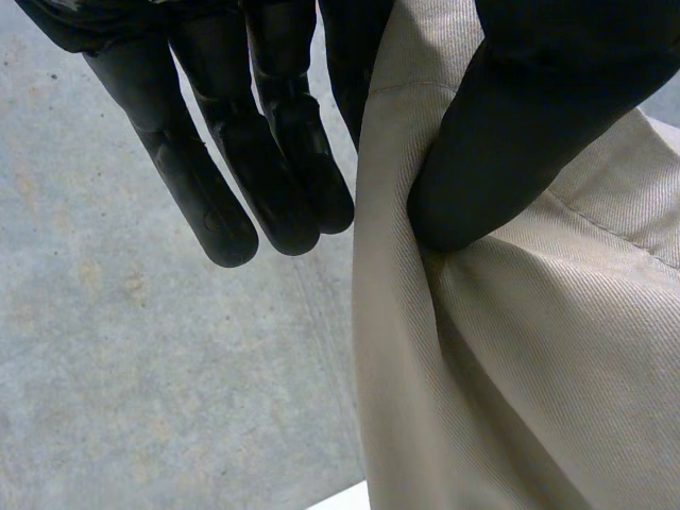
(1) Straight-line distance, the point at (x=65, y=480) to the point at (x=151, y=312)?
a. 24.7 cm
b. 14.6 cm
c. 41.7 cm
Solution: a.
(2) Straight-line distance, the point at (x=27, y=199) to the point at (x=88, y=259)?
a. 24.3 cm
b. 11.9 cm
Solution: b.
(3) Straight-line distance, the point at (x=163, y=455) to the point at (x=13, y=281)?
a. 64.7 cm
b. 32.2 cm
c. 45.6 cm
Solution: b.
(4) Need depth of the point at (x=151, y=312) from the camera.
a. 15.8 cm
b. 31.2 cm
c. 61.4 cm
Solution: c.
(5) What depth does the camera see the point at (x=88, y=259) at?
a. 132.8 cm
b. 89.3 cm
c. 60.1 cm
Solution: c.
